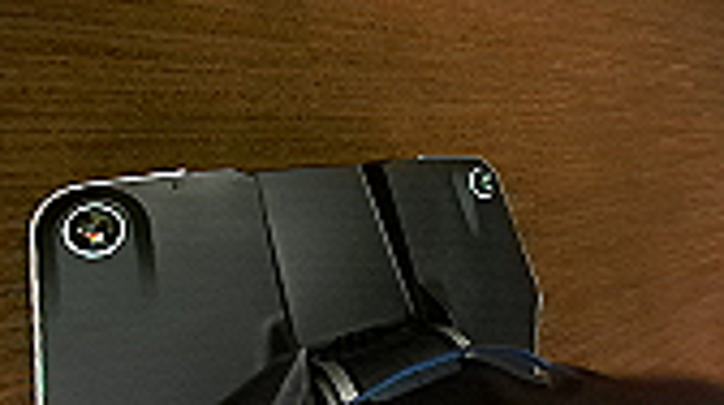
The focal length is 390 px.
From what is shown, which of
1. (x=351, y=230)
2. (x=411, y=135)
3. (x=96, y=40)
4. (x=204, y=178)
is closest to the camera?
(x=204, y=178)

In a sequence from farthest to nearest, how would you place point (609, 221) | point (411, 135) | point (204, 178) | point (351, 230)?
point (609, 221), point (411, 135), point (351, 230), point (204, 178)

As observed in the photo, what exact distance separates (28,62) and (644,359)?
5.287 ft

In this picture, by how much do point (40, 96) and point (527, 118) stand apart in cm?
109.3

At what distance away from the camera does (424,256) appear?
0.567m

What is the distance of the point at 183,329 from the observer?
0.425 meters

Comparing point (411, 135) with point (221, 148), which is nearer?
point (221, 148)

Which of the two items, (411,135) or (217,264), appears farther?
(411,135)

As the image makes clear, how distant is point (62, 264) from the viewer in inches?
15.41

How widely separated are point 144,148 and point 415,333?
0.608 m

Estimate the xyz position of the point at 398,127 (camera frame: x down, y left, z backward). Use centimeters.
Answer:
(-18.1, -8.8, -93.3)

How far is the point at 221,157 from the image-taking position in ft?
2.538

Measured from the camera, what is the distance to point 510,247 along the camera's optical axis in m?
0.656

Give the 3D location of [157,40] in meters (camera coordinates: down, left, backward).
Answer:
(-0.327, 0.413, -0.788)

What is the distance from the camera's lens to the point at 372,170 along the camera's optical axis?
61.1 centimetres

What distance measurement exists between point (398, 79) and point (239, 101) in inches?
15.01

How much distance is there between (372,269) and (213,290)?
0.721 ft

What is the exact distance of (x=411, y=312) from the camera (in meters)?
0.556

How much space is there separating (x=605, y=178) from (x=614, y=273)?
27.5 centimetres

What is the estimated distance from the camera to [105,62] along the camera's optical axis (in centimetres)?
74.8

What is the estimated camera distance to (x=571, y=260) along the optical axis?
3.491 ft

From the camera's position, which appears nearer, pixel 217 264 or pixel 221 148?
pixel 217 264

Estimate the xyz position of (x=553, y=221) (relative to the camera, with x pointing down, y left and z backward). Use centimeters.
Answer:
(5.2, -52.2, -106.3)
